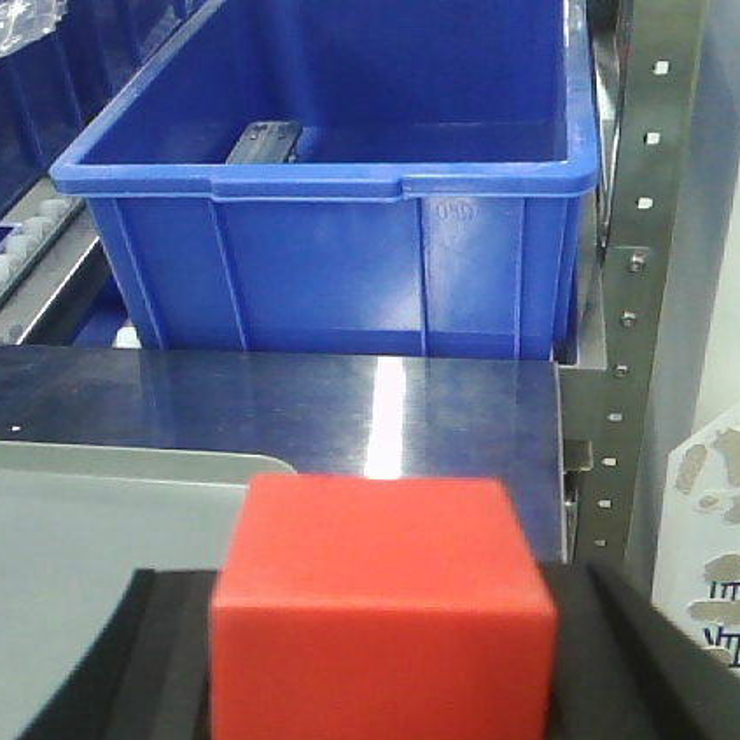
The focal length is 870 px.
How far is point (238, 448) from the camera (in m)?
0.53
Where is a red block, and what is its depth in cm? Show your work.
Position in the image: (382, 621)
Opposite edges: (212, 657), (551, 657)
Size in pixels = 551 − 212 = 339 px
Actual size ≈ 3.3 cm
Distance = focal length × actual size ÷ size in pixels = 870 × 3.3 ÷ 339 = 8.5 cm
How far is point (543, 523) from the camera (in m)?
0.46
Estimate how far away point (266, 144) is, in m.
0.86
